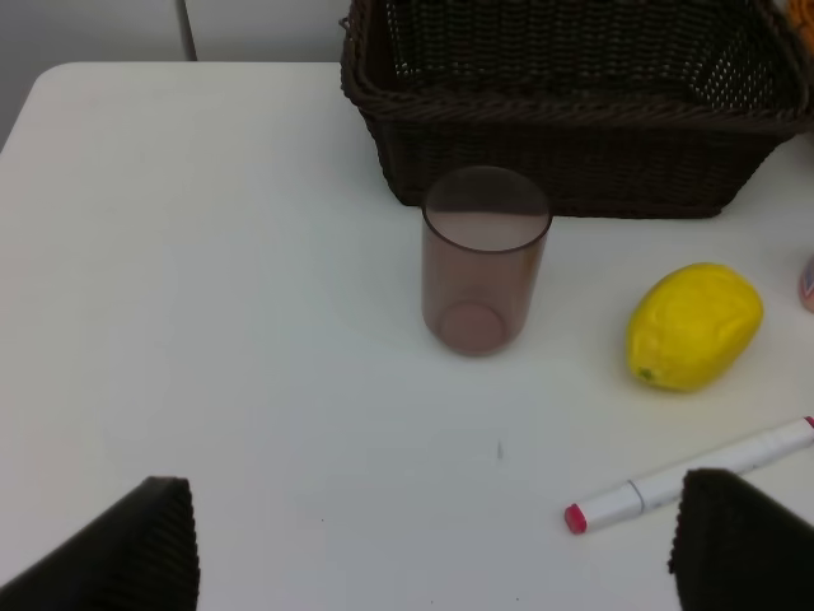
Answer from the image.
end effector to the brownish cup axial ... 10.2 inches
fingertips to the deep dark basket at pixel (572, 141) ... 15.0 inches
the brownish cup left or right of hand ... Right
